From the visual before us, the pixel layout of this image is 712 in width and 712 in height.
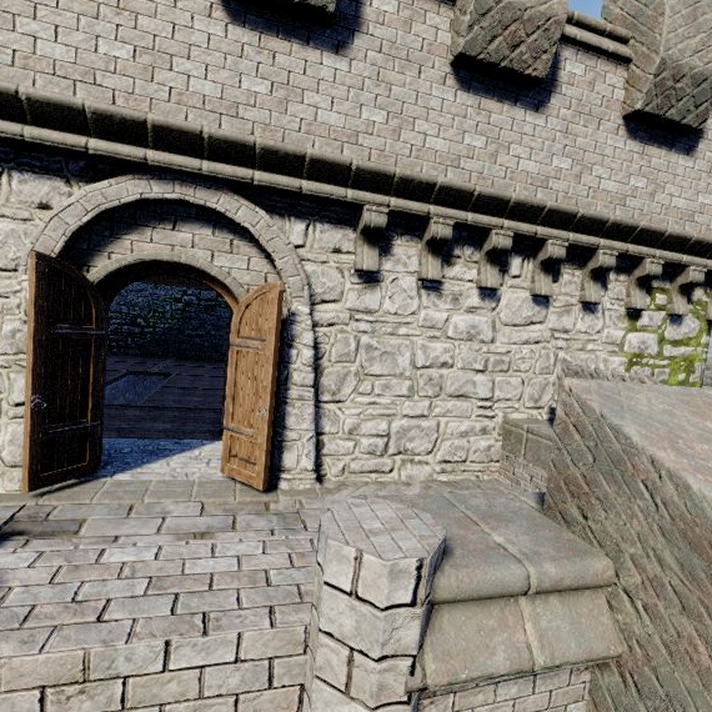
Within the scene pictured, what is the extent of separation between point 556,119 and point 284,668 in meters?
7.32

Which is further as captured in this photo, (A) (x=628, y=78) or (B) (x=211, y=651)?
(A) (x=628, y=78)

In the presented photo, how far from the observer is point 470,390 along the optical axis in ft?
21.1

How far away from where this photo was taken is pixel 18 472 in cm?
450

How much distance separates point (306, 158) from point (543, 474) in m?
5.38

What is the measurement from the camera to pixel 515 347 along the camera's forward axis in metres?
6.62

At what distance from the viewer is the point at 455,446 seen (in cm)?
645

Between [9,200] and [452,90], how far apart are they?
568 centimetres

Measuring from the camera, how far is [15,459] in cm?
448

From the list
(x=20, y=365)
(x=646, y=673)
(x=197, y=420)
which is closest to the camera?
(x=646, y=673)

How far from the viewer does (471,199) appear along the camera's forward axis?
19.0 ft

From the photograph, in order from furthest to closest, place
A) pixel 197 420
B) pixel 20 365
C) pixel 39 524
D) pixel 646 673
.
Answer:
pixel 197 420
pixel 20 365
pixel 39 524
pixel 646 673

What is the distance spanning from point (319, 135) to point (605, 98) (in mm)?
4564

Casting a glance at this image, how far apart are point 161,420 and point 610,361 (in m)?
8.81

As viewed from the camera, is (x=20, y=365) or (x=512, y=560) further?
(x=20, y=365)

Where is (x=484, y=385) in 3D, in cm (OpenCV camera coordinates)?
(206, 48, 651)

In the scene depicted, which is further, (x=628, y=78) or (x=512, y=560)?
(x=628, y=78)

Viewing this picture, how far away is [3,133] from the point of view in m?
4.19

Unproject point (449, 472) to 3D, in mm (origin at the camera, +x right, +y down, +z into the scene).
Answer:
(1489, 1888, 6462)

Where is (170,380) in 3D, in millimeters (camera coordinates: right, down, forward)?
(-6422, 847, 13610)

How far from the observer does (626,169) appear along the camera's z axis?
6482 mm

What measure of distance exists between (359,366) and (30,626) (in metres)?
4.40

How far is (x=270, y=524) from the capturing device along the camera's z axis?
445cm
